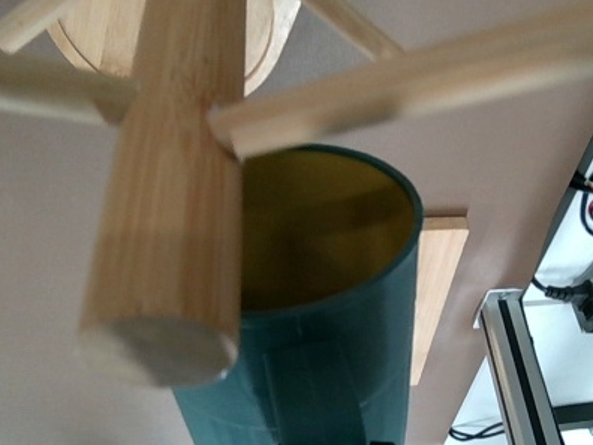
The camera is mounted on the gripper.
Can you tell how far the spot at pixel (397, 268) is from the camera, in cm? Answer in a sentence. Along the camera's viewing axis, the spot at pixel (397, 268) is 14.0 centimeters out.
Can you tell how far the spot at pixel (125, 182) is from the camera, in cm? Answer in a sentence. Along the camera's viewing axis, the spot at pixel (125, 182) is 10.2 centimeters out.
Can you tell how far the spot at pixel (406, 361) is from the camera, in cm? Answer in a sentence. Along the camera's viewing axis, the spot at pixel (406, 361) is 16.7 centimeters out.
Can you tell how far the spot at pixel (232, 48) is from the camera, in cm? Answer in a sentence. Along the camera's viewing axis, the spot at pixel (232, 48) is 13.1 centimeters out.
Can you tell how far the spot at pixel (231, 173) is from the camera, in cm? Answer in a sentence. Along the camera's viewing axis, the spot at pixel (231, 173) is 10.7 centimeters out.
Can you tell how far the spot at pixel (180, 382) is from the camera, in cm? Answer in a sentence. Along the camera's viewing axis, the spot at pixel (180, 382) is 9.7 centimeters out.
